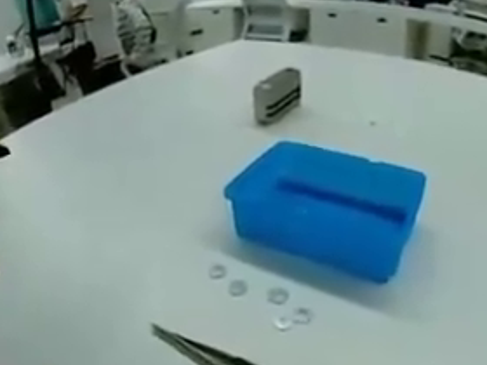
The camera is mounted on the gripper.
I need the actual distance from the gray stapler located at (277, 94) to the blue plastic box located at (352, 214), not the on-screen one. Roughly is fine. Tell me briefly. roughly 0.28 meters
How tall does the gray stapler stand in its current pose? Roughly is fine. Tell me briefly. It stands 0.07 meters high.
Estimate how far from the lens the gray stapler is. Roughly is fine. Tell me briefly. Depth: 0.56 meters.
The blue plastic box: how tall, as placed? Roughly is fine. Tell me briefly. Its top is 0.05 meters up.
